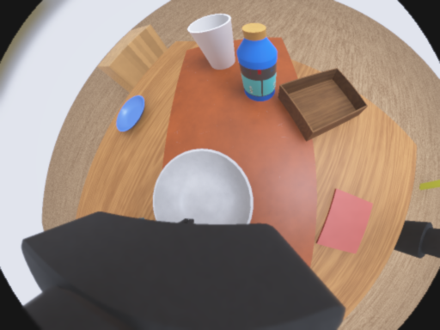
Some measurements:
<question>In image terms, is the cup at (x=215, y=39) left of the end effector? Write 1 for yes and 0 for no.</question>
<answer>0</answer>
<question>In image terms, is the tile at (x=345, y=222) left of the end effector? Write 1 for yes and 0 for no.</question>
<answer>0</answer>
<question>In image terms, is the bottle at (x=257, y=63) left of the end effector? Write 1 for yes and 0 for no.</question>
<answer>0</answer>
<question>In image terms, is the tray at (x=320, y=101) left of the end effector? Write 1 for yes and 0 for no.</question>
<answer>0</answer>
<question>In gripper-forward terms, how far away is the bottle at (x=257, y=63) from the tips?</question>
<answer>3.1 centimeters</answer>
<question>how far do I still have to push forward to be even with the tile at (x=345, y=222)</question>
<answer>3.9 centimeters</answer>
